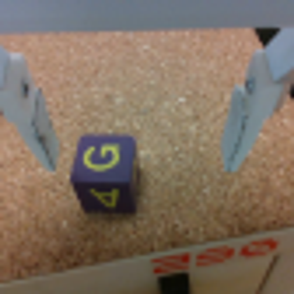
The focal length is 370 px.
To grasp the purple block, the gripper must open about 1.4 in.
